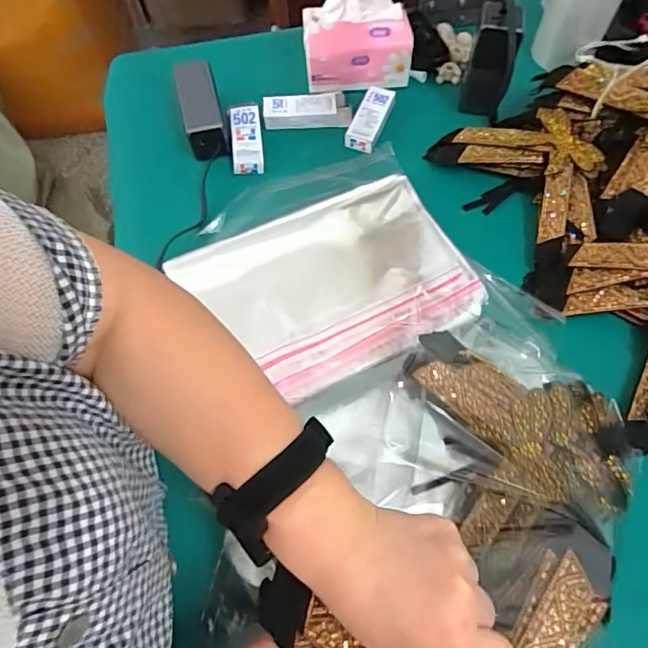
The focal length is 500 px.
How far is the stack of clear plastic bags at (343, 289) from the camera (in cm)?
57.6
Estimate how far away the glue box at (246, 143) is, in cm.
67.3
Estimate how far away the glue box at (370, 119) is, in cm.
68.9
